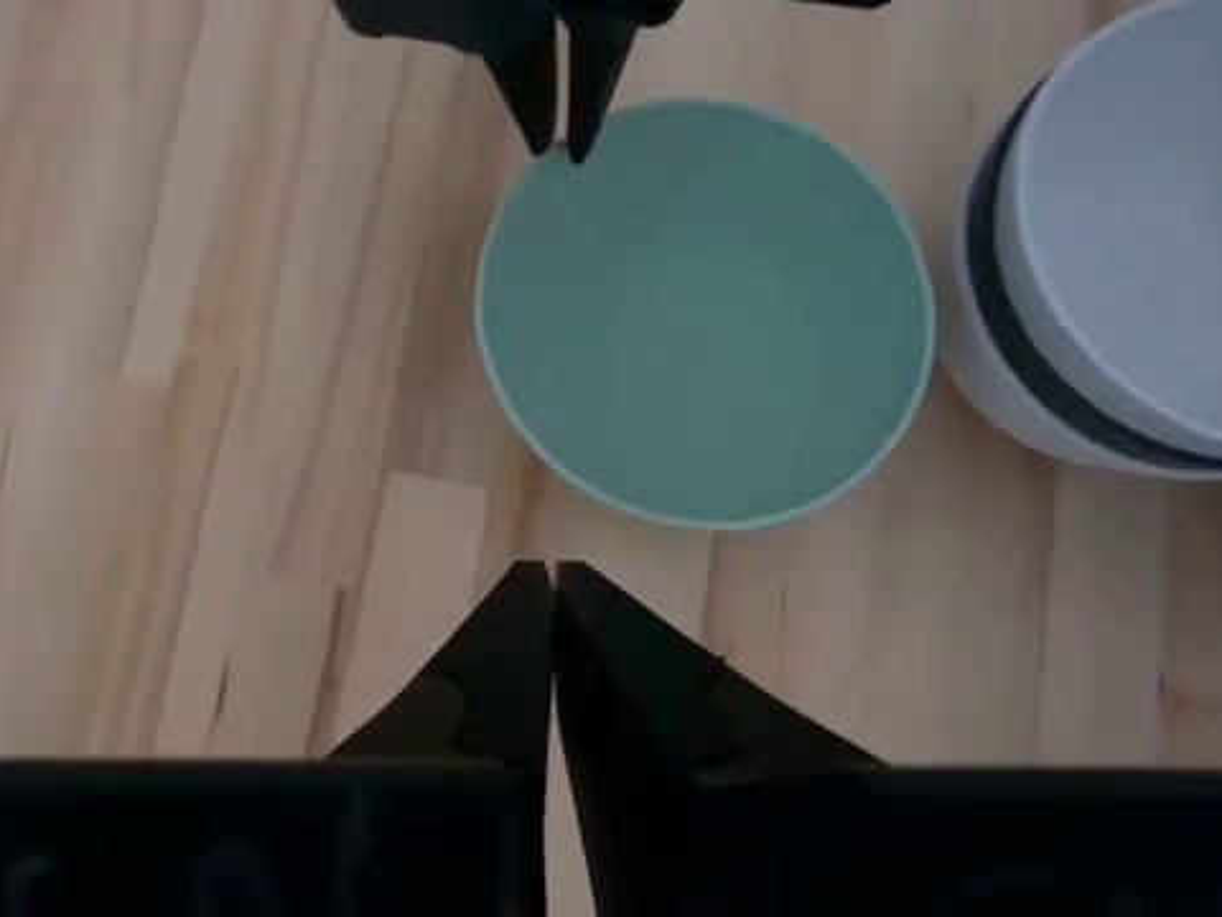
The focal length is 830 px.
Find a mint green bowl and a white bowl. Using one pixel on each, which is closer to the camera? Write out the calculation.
Mint green bowl: at (706, 322), depth ≈ 31.3 cm
White bowl: at (1149, 199), depth ≈ 26.8 cm
Comparison: 26.8 < 31.3
Answer: white bowl
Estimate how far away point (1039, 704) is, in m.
0.325
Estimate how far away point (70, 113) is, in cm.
35.7
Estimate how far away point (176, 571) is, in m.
0.328
